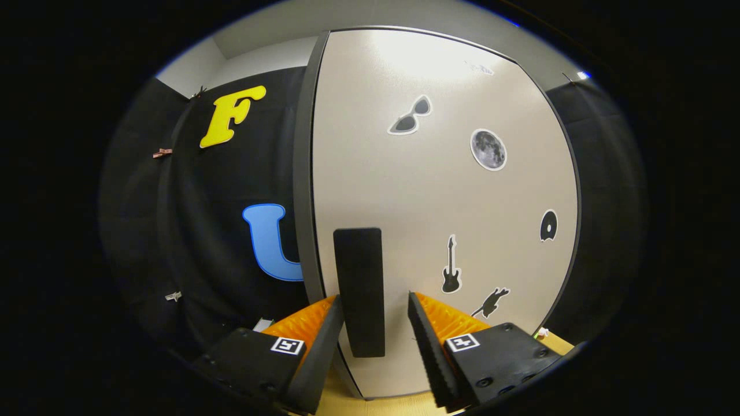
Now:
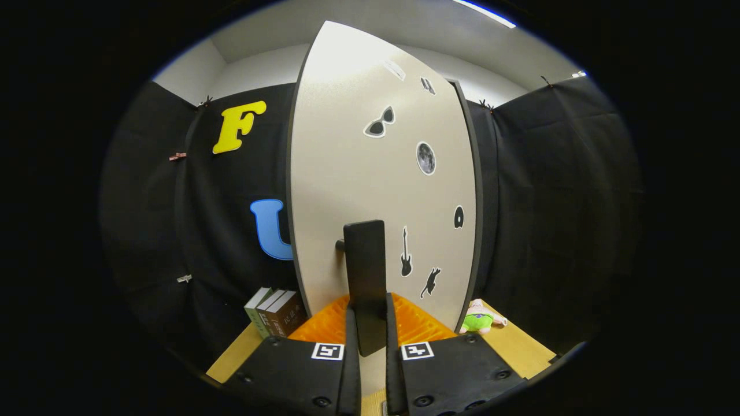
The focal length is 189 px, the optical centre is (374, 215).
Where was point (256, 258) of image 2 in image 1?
[254, 276]
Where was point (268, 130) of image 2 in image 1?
[267, 118]
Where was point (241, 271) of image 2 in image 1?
[236, 290]
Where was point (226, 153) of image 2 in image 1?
[215, 147]
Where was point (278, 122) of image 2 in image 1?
[280, 107]
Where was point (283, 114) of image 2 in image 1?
[287, 99]
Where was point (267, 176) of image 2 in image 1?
[266, 174]
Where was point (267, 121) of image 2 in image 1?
[266, 107]
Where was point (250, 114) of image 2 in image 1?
[245, 101]
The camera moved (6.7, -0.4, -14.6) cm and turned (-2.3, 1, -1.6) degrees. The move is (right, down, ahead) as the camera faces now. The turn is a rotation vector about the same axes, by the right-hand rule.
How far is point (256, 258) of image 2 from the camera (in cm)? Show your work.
In image 1: (254, 276)
Lens distortion: too large to triangulate
Depth by eye ≈ 69.5 cm
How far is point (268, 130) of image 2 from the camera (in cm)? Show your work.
In image 1: (267, 118)
Lens distortion: too large to triangulate
Depth by eye ≈ 66.9 cm
